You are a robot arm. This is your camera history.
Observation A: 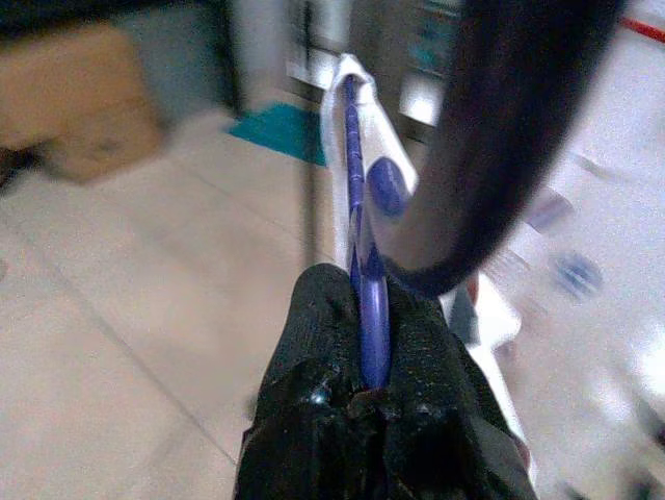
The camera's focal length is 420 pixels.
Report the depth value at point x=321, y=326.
7.2cm
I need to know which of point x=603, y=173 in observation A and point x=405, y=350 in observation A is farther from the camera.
point x=603, y=173 in observation A
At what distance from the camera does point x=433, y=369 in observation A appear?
6.5cm
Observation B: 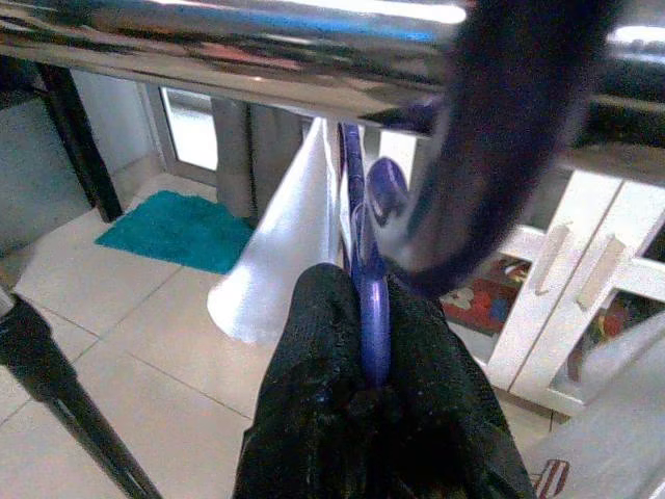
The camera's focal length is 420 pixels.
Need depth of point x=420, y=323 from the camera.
7.1cm
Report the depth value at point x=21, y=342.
25.9cm
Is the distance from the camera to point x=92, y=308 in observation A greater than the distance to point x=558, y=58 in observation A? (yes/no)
yes
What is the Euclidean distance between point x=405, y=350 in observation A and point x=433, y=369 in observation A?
0.5cm
